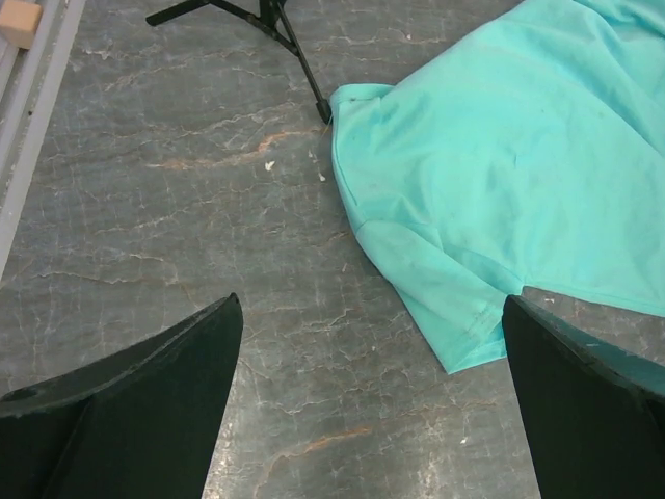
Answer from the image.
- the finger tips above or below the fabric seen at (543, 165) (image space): below
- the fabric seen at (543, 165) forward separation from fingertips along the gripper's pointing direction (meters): 0.27
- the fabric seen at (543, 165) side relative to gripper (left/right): right
